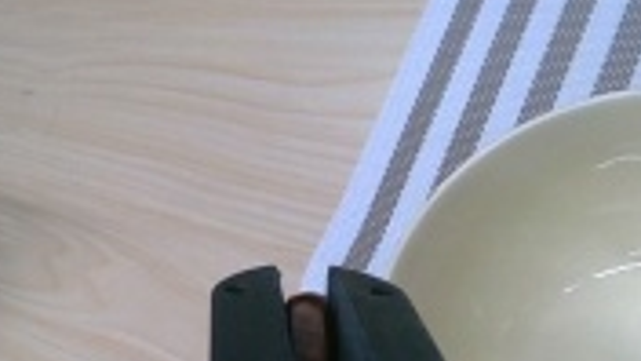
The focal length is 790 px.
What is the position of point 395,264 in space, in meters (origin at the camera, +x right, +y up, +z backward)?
(0.020, -0.023, -0.219)

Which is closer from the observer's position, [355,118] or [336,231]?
[336,231]

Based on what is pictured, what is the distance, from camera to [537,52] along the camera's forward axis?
314mm

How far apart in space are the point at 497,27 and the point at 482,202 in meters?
0.12

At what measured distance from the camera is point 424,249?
0.22 metres

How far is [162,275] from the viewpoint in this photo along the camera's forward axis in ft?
1.20

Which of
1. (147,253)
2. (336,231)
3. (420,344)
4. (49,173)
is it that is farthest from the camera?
(49,173)

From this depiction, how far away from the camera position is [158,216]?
1.264ft

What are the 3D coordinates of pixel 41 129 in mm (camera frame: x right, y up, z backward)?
(-172, 32, -477)

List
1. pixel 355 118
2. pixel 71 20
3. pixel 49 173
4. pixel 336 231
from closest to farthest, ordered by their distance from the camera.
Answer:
pixel 336 231, pixel 355 118, pixel 49 173, pixel 71 20

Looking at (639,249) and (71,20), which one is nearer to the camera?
(639,249)

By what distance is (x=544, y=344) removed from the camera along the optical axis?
0.24 meters

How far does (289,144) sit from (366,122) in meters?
0.04

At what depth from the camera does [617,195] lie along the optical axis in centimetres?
22.8

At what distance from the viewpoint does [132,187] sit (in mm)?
405

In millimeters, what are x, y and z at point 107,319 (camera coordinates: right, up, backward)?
(-104, -67, -373)

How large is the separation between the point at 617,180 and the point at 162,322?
8.17 inches

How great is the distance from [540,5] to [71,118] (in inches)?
10.74

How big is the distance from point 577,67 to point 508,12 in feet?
0.14

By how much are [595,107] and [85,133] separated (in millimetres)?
313

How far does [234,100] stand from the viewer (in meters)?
0.39

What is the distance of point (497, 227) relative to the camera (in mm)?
230

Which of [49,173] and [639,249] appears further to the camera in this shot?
[49,173]
